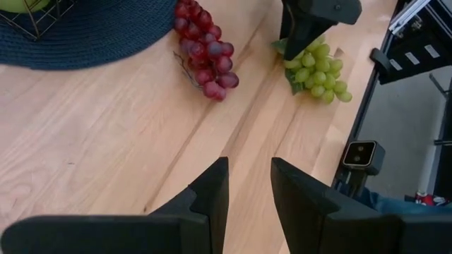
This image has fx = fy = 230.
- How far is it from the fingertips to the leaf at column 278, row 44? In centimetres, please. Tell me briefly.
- Distance is 26.7 centimeters.
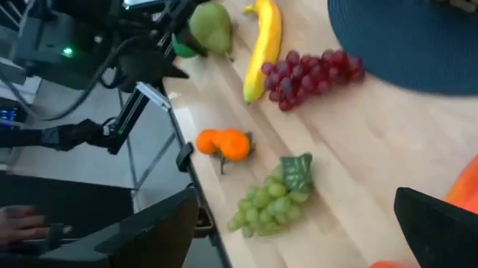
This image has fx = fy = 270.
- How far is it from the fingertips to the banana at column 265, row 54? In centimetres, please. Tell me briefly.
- Distance is 34.5 centimeters.
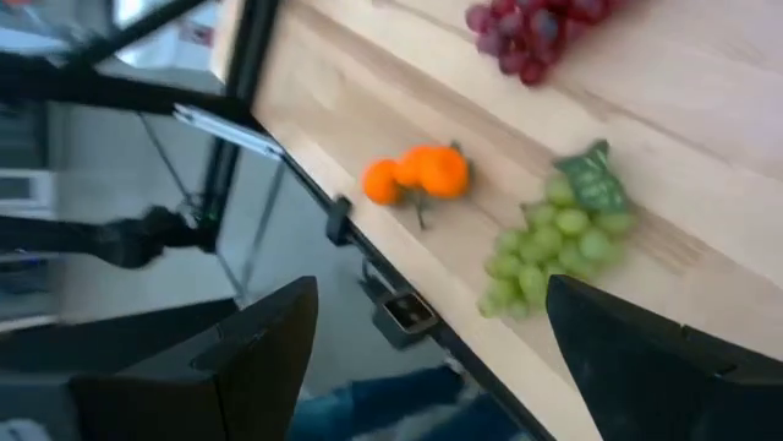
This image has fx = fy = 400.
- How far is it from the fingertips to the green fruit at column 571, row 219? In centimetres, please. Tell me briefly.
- Distance is 17.2 centimeters.
